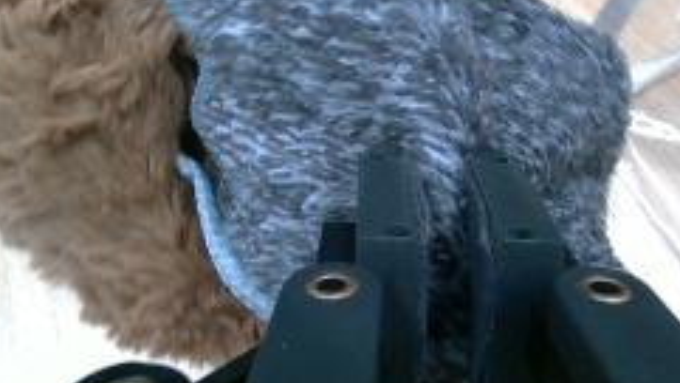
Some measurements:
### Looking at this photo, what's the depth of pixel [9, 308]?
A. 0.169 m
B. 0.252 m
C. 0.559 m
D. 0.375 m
B.

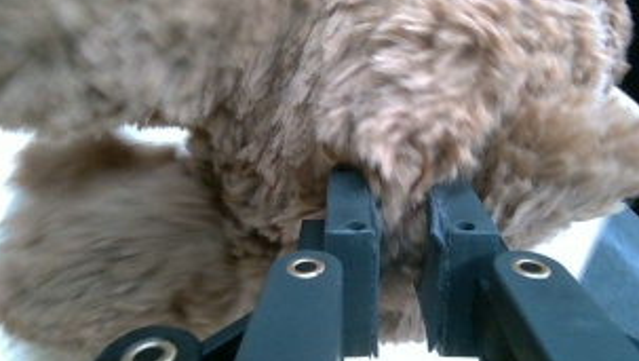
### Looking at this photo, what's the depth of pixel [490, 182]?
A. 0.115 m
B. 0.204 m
A.

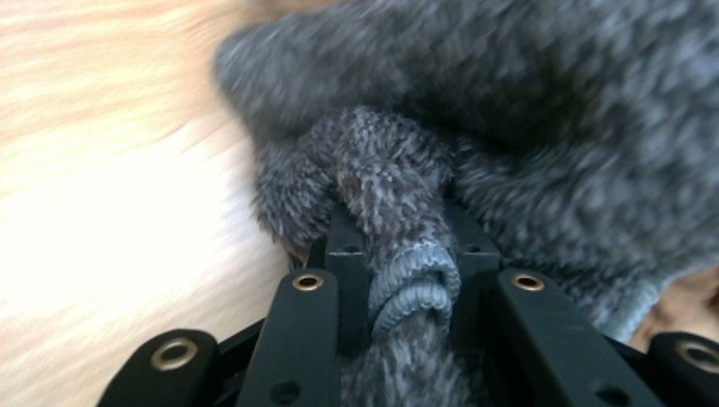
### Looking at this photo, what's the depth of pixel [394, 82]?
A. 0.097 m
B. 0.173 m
A.

